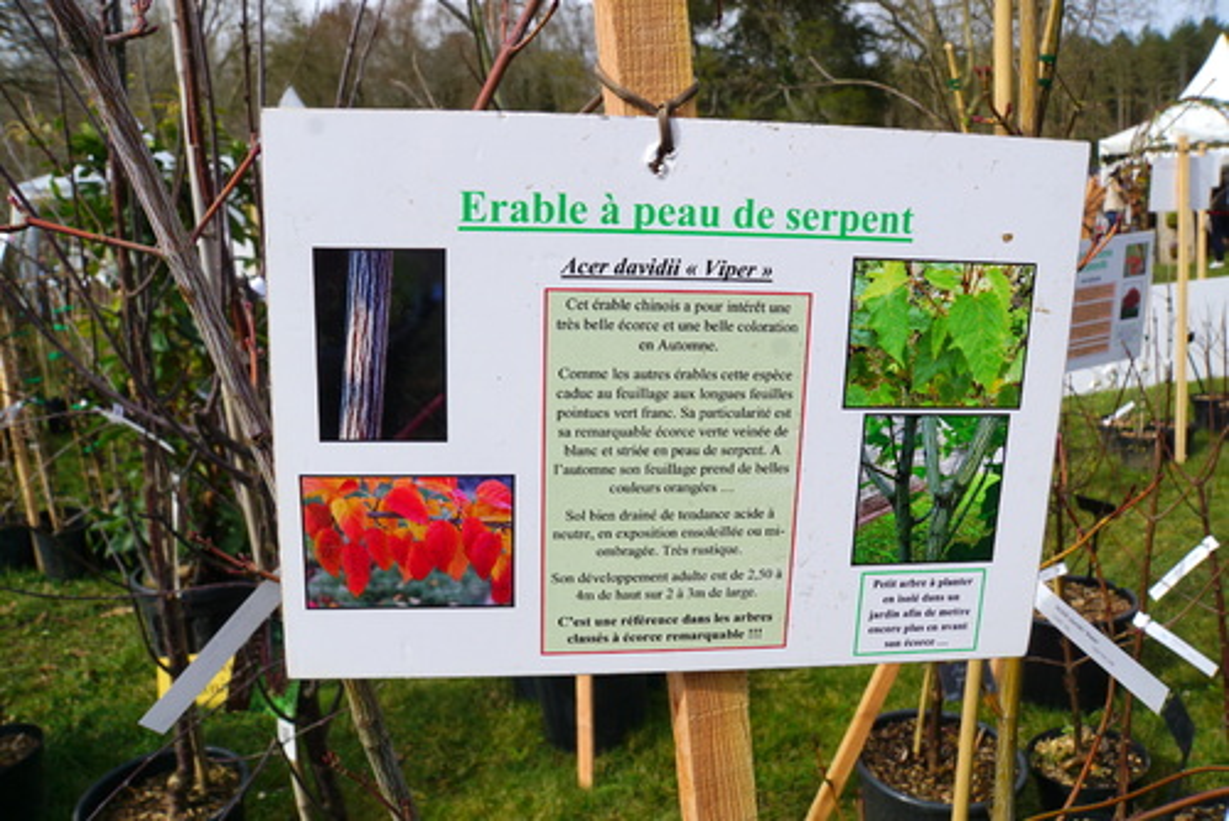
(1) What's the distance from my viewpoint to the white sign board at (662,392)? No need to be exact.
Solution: 62 cm
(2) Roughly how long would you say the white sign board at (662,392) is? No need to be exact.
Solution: 39 cm
